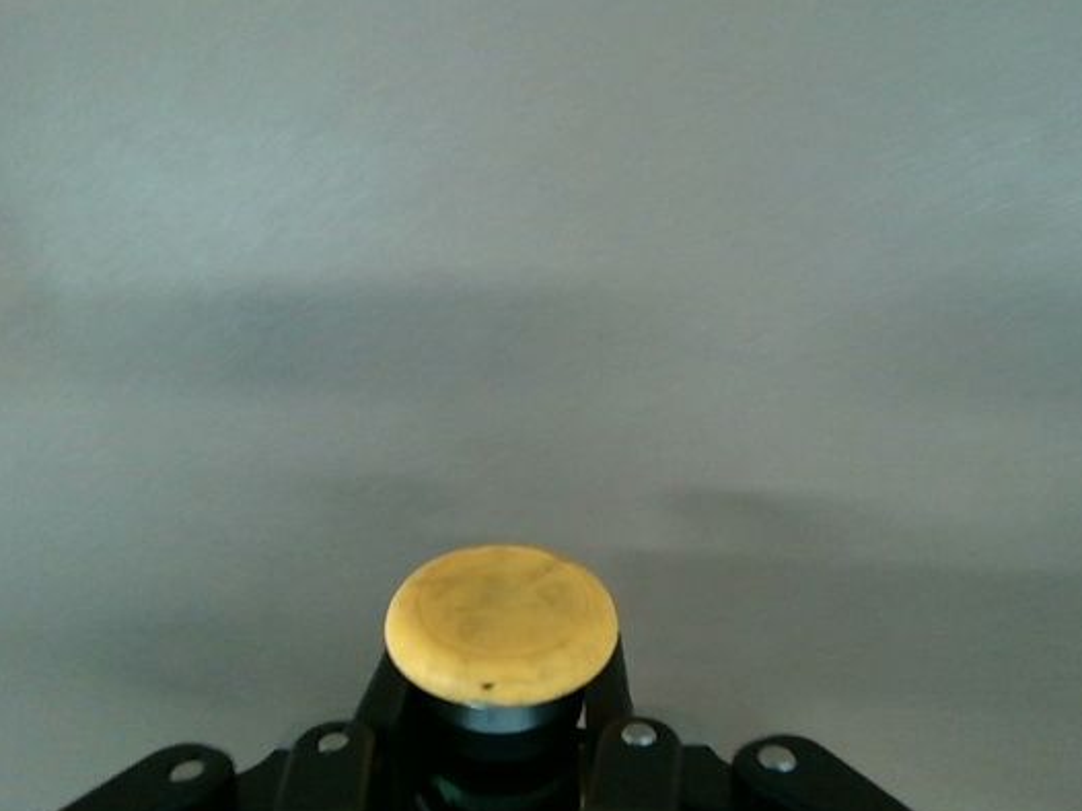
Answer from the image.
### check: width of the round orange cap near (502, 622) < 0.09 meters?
Yes.

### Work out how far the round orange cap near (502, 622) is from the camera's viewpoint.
13.9 centimeters.

